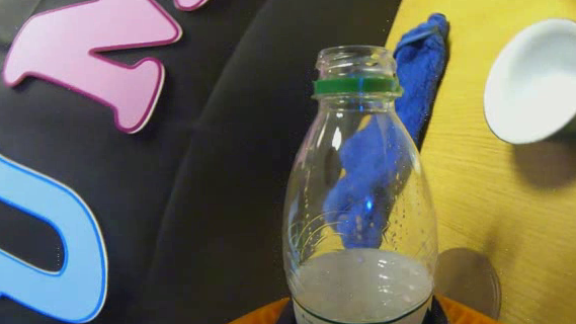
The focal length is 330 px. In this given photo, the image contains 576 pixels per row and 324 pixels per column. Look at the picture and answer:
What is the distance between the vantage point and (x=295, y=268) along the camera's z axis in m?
0.109

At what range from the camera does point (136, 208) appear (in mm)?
445

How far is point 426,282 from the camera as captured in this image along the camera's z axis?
10.2 centimetres

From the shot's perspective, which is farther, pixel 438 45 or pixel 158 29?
pixel 158 29

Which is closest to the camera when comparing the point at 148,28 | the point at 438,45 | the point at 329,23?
the point at 438,45

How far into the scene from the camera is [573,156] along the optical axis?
0.480 ft

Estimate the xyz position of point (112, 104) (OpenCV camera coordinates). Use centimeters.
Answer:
(-26.0, -8.9, 41.7)

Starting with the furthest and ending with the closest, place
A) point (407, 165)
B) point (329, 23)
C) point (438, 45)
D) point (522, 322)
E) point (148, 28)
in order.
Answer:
1. point (329, 23)
2. point (148, 28)
3. point (438, 45)
4. point (522, 322)
5. point (407, 165)

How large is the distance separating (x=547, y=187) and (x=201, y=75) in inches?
17.60

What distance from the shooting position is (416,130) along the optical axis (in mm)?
344

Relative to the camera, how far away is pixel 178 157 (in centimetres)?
45.8

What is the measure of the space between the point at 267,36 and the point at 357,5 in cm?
18.5

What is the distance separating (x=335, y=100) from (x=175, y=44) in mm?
420

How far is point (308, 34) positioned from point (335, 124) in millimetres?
450

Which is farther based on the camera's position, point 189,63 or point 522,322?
point 189,63

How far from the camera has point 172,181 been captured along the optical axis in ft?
1.505

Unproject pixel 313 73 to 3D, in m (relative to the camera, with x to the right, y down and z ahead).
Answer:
(0.037, -0.162, 0.503)

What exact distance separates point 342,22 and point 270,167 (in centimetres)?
30.4

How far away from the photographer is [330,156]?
0.100m

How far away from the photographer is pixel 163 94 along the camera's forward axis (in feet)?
1.441

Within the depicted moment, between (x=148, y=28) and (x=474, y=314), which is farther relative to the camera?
(x=148, y=28)

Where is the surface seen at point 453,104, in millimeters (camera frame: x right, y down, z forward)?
(175, -70, 308)

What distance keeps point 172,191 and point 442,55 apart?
1.388 feet
